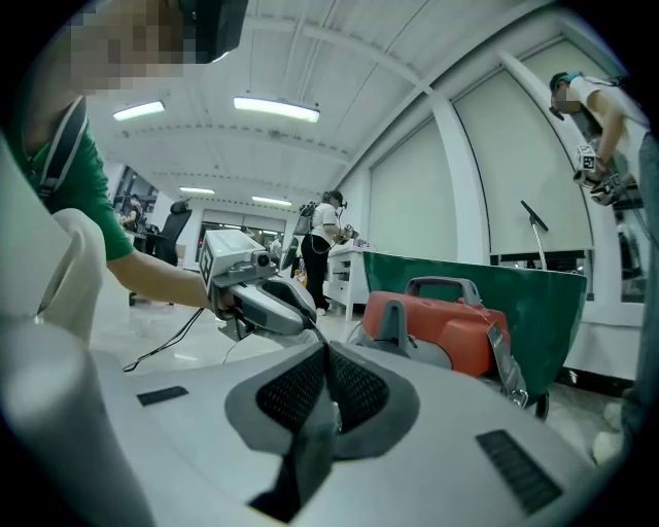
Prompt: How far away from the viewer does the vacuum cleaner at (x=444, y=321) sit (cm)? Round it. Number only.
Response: 14

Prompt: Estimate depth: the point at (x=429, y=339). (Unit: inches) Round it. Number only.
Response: 6

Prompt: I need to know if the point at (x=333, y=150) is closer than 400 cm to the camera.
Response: Yes

